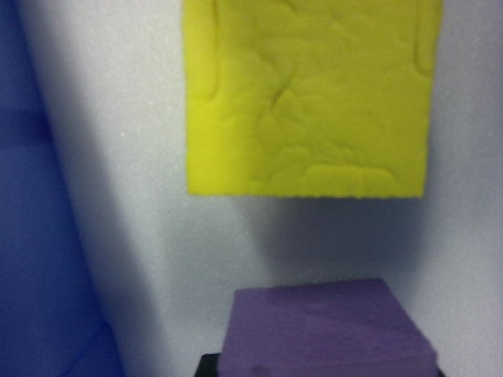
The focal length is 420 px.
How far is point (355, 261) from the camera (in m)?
0.175
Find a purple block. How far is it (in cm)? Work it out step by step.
Position in the image: (326, 352)
Opposite edges: (218, 360), (437, 360)
Size in pixels = 437 - 218 = 219 px
True size ≈ 5.6 cm
Distance = focal length · true size / size in pixels = 420 · 5.6 / 219 = 10.7 cm
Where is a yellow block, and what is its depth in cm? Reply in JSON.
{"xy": [310, 91], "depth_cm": 9.7}
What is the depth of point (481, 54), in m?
0.157
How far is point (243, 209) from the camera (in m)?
0.169
